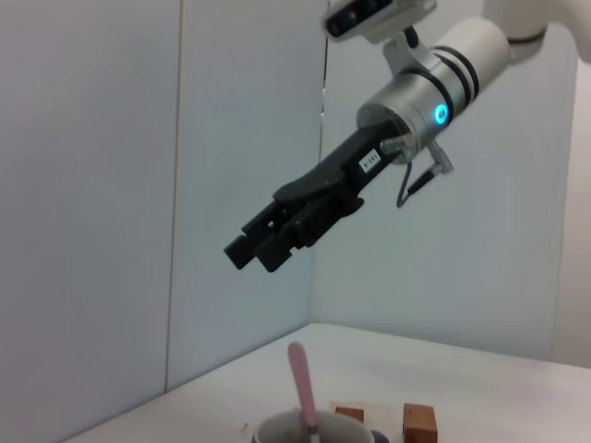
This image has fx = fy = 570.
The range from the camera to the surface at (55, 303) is 51 cm.
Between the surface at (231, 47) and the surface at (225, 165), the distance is 15 cm.
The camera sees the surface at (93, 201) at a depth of 55 cm.
